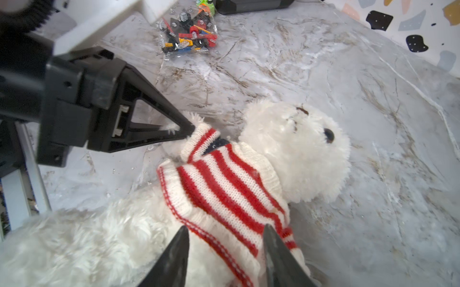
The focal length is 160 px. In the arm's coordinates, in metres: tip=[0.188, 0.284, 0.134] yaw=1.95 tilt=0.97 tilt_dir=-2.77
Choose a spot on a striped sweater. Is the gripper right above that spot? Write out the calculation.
Striped sweater: at (222, 191)
Going straight down, the gripper lands at: (224, 234)
Error right in the picture ≈ -0.002 m
Error up in the picture ≈ 0.029 m
Picture right, in the arm's axes = (cos(yaw), sin(yaw)) = (cos(1.95), sin(1.95)) = (-0.370, 0.929)
Picture up, in the arm's axes = (-sin(yaw), cos(yaw)) = (-0.929, -0.370)
Move = error right × picture right + error up × picture up = -0.002 × (-0.370, 0.929) + 0.029 × (-0.929, -0.370) = (-0.026, -0.013) m
Goal = tip + move = (0.188, 0.284) + (-0.026, -0.013) = (0.162, 0.271) m
Distance to move = √((-0.026)² + (-0.013)²) = 0.029 m
Lined up (within 0.02 m)? 0.029 ≥ 0.02, so no
